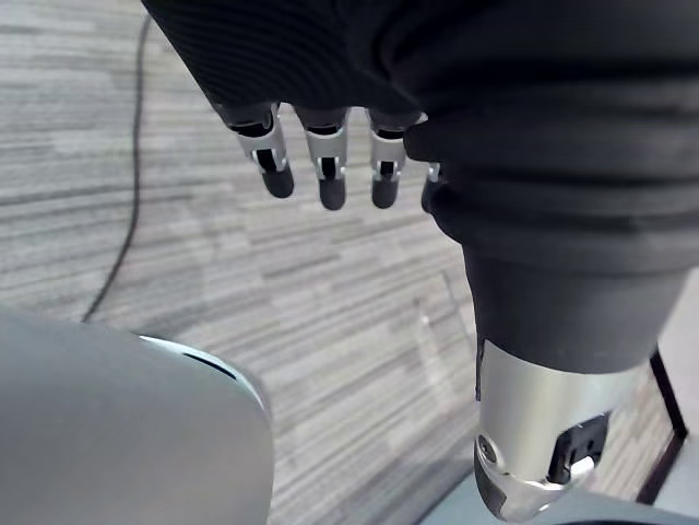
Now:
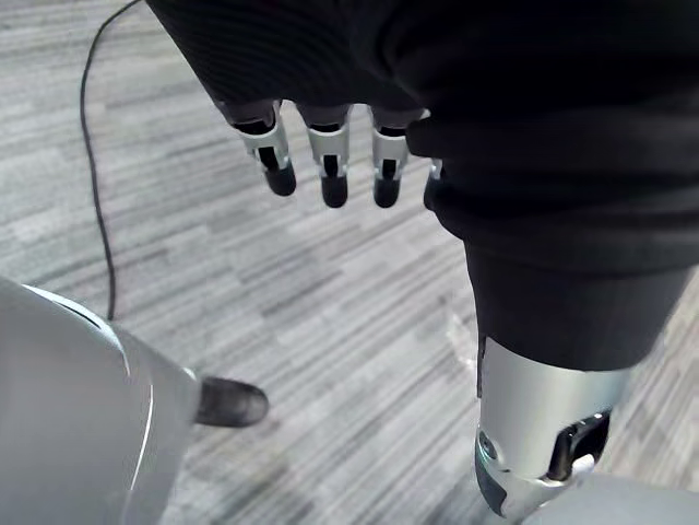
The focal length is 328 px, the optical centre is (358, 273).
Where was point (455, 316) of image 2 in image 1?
[425, 318]
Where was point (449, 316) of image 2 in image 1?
[418, 317]
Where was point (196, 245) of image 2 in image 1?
[216, 201]
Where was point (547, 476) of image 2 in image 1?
on the gripper
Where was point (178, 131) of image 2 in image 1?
hidden
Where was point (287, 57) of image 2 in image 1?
on the gripper
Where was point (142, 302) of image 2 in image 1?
[159, 240]
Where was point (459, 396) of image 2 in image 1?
[413, 386]
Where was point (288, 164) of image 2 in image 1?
on the gripper
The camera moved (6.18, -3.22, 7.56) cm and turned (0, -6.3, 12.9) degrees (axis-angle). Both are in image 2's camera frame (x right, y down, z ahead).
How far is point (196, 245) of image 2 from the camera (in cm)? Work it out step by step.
Match in image 1: (216, 201)
Lens distortion: small
With the camera's turn undone = (216, 201) rotated by (0, 6.3, -12.9) degrees = (245, 232)
Parallax in x = 245 - 196 = 49 px
Pixels from centre = 245 - 358 = -113 px
Depth = (focal length × move right - pixels from centre × move ahead) / parallax = (328 × 6.18 - (-113) × 7.56) / 49 = (2027.04 - (-854.28)) / 49 = 2881.32 / 49 = 58.8 cm
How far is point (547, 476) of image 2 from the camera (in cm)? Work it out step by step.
Match in image 1: it moves with the camera, so can't triangulate
Depth by eye ≈ 8.8 cm
